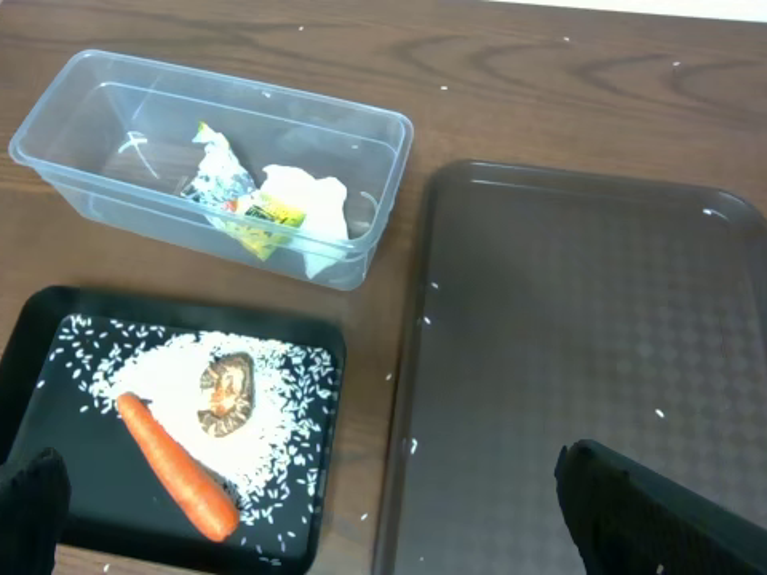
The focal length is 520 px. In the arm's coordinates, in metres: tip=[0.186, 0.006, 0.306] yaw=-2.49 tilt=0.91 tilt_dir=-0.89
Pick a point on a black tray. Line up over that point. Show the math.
Black tray: at (127, 519)
Spot straight below the gripper: (327, 520)
Gap right in the image ≈ -0.149 m
Gap up in the image ≈ -0.001 m
Image right, in the arm's axes = (cos(yaw), sin(yaw)) = (cos(-2.49), sin(-2.49)) = (-0.795, -0.606)
Image up, in the arm's axes = (-sin(yaw), cos(yaw)) = (0.606, -0.795)
Move = gap right × image right + gap up × image up = -0.149 × (-0.795, -0.606) + (-0.001) × (0.606, -0.795) = (0.118, 0.091) m
New position = tip + move = (0.186, 0.006) + (0.118, 0.091) = (0.304, 0.097) m
Length of the move = √(0.118² + 0.091²) = 0.149 m
Lined up before moving (within 0.02 m)? 0.149 ≥ 0.02, so no
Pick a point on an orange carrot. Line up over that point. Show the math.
Orange carrot: at (198, 494)
Spot straight below the gripper: (327, 520)
Gap right in the image ≈ -0.091 m
Gap up in the image ≈ 0.016 m
Image right, in the arm's axes = (cos(yaw), sin(yaw)) = (cos(-2.49), sin(-2.49)) = (-0.795, -0.606)
Image up, in the arm's axes = (-sin(yaw), cos(yaw)) = (0.606, -0.795)
Move = gap right × image right + gap up × image up = -0.091 × (-0.795, -0.606) + 0.016 × (0.606, -0.795) = (0.082, 0.042) m
New position = tip + move = (0.186, 0.006) + (0.082, 0.042) = (0.268, 0.048) m
Length of the move = √(0.082² + 0.042²) = 0.092 m
Lined up before moving (within 0.02 m)? 0.092 ≥ 0.02, so no
